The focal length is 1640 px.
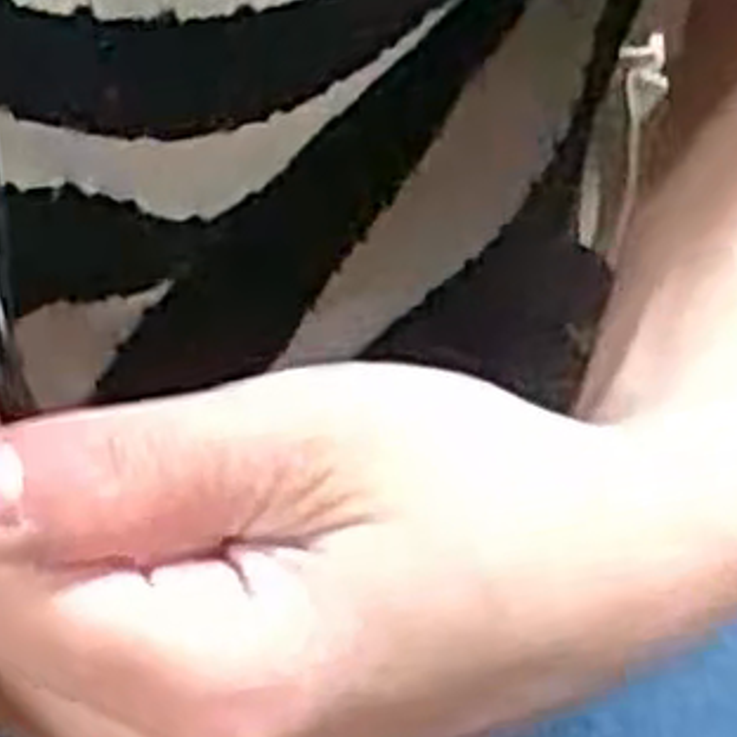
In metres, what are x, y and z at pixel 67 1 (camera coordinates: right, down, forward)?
(-0.039, -0.047, 0.213)

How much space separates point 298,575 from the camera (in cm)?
19.6

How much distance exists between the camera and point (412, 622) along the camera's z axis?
197 millimetres

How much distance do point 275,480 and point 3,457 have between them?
0.108 feet

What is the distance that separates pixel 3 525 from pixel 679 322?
0.114 meters

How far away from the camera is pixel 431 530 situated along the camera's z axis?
0.200m

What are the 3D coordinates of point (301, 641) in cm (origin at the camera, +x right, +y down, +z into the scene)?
(-0.8, 3.2, 19.2)

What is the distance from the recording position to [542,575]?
8.11 inches

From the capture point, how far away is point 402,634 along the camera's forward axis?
0.197 metres

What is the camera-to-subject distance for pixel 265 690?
0.625ft

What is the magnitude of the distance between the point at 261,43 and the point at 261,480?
0.069 metres

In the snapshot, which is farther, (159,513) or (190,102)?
(190,102)

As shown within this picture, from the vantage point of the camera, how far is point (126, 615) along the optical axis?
0.639 ft

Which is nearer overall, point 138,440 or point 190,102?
point 138,440

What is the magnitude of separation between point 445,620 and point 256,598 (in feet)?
0.076

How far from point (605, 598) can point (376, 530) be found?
0.034m

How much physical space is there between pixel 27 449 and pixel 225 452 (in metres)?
0.024

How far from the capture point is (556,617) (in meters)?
0.208

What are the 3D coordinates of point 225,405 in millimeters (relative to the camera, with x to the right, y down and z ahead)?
(-17, 4, 197)

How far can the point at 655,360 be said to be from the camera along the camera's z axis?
0.818 ft
